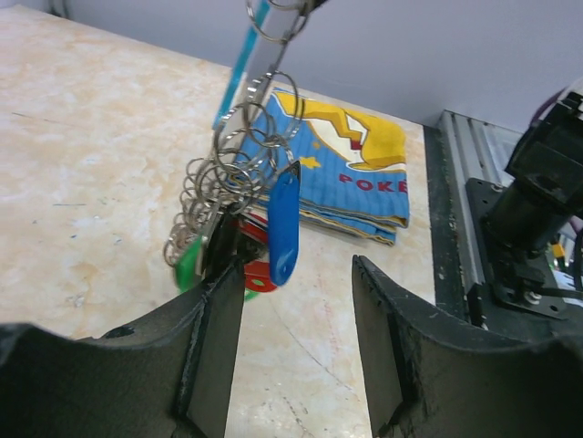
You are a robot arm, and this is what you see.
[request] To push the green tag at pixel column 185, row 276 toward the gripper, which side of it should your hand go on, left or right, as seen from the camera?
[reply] left
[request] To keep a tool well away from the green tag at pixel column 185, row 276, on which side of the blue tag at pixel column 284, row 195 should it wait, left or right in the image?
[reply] right
